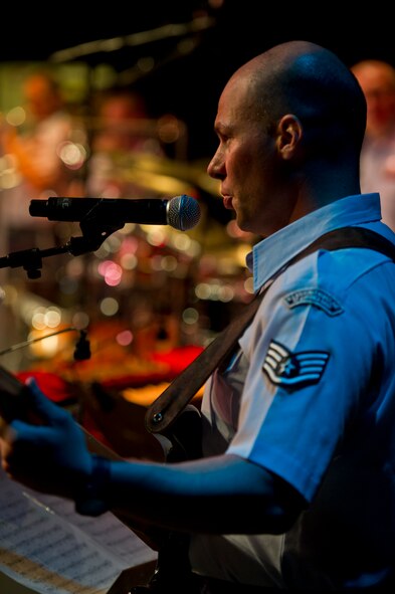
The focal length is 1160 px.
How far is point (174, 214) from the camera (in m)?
1.609
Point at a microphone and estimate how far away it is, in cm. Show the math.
Location: (120, 210)
Edges: (29, 208), (198, 212)
Span in the image = sqrt((198 - 29)**2 + (212 - 208)**2) = 169 px
Actual span ~ 23.7 cm
Depth = focal length * actual span / span in the image = 1160 * 23.7 / 169 = 162.7 cm
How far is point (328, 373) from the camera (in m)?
1.314
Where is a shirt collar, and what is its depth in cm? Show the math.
Location: (310, 232)
Edges: (248, 267), (378, 194)
Span in the image = sqrt((378 - 248)**2 + (267 - 194)**2) = 149 px
Actual span ~ 19.4 cm
Depth = focal length * actual span / span in the image = 1160 * 19.4 / 149 = 151.0 cm
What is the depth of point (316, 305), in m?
1.341
